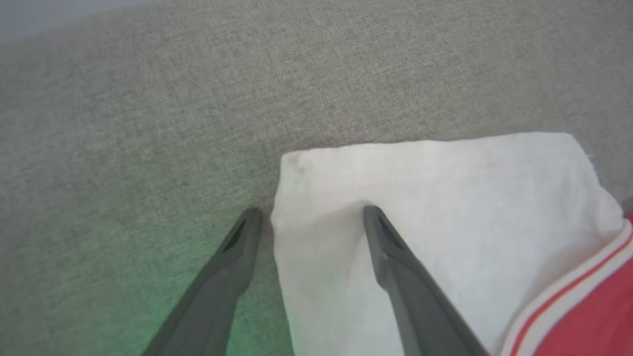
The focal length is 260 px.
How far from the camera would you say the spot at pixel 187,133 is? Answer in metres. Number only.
0.119
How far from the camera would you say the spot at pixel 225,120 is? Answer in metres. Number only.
0.123
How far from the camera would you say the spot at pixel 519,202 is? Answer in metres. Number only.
0.126
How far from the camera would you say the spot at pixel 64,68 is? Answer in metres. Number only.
0.117
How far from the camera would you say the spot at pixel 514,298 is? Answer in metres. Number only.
0.118
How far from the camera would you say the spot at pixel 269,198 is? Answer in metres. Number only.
0.119
